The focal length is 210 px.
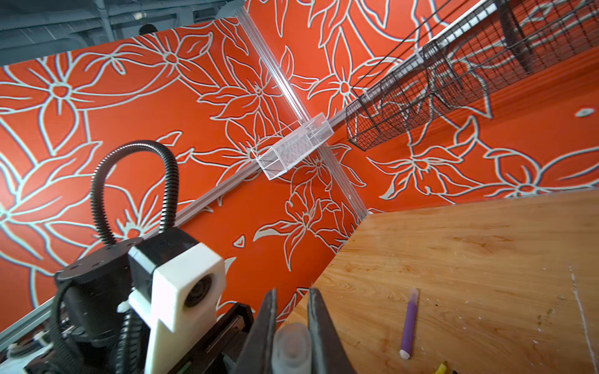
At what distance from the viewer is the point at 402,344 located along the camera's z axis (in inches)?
14.45

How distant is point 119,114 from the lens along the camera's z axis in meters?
0.593

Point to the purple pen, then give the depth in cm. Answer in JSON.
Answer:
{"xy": [409, 323], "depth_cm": 39.1}

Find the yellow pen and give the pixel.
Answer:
(440, 368)

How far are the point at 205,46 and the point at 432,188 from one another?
902 millimetres

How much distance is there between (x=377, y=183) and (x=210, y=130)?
637mm

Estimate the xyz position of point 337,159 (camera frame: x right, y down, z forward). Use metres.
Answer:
(0.193, -0.086, 0.902)

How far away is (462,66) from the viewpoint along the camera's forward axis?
0.470m

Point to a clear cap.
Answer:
[292,346]

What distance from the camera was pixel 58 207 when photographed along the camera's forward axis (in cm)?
49.9

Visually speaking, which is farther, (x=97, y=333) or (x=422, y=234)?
(x=422, y=234)

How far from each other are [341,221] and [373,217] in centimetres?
13.1

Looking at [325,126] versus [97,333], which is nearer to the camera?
[97,333]

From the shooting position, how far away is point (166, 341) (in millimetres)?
120

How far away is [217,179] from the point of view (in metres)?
0.683

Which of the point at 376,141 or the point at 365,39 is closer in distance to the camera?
the point at 365,39

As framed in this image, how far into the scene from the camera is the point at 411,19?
49.0 centimetres

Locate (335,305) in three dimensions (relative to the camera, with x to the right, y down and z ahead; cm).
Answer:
(11.6, 31.4, 56.3)

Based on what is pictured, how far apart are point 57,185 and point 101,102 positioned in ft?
0.757

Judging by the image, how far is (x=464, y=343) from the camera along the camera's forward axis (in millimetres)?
325
